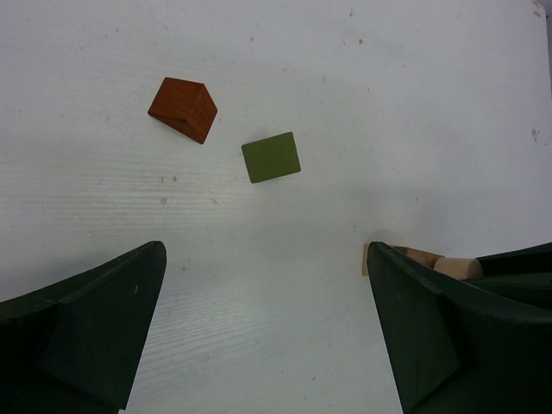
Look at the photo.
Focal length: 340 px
How wide is the larger block at (183,105), for grasping purposes? (Unit: millimeters) Digits only.
Answer: 38
